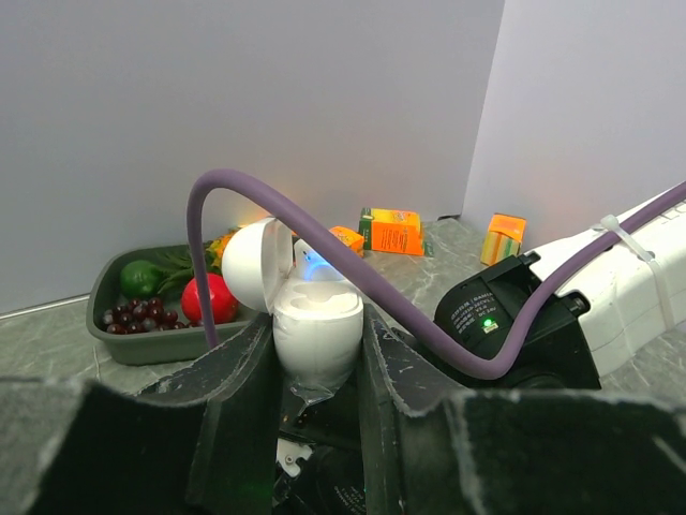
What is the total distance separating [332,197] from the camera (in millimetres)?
894

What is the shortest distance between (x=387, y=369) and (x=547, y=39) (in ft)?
3.10

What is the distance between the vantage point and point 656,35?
670 millimetres

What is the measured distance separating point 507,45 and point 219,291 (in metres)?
0.78

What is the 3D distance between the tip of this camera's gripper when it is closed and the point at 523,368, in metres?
0.12

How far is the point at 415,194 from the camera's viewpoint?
100.6 cm

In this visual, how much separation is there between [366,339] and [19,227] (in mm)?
707

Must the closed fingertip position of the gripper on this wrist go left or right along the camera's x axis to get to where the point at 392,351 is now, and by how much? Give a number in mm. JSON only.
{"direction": "right", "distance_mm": 18}

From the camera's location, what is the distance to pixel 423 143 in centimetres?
94.4

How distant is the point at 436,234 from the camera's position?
97.6 cm

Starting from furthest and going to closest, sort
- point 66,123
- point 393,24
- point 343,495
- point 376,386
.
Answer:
point 393,24 → point 66,123 → point 343,495 → point 376,386

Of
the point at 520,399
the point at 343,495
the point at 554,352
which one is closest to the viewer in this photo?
the point at 520,399

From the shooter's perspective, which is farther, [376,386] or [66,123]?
[66,123]

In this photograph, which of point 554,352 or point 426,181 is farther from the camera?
point 426,181

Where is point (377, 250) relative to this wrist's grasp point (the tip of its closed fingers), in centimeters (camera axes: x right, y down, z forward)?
(8.2, -3.8, 73.3)

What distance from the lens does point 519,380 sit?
0.20 m

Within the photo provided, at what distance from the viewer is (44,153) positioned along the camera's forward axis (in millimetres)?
593

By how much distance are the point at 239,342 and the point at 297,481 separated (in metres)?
0.22

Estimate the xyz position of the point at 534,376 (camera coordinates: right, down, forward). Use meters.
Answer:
(0.094, 0.057, 0.204)

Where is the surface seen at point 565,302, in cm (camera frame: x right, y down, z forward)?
(11.3, 2.1, 21.1)

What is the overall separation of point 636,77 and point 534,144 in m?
0.21

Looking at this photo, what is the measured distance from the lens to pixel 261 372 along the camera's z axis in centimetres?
9.2

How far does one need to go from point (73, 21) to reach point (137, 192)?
0.25m

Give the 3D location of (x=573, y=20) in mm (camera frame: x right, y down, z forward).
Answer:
(429, -441, 765)

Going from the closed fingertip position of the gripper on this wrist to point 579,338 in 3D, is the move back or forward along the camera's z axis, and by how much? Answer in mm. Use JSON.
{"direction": "forward", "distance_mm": 52}

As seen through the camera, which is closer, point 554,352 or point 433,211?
point 554,352

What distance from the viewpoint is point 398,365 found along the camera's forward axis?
0.09m
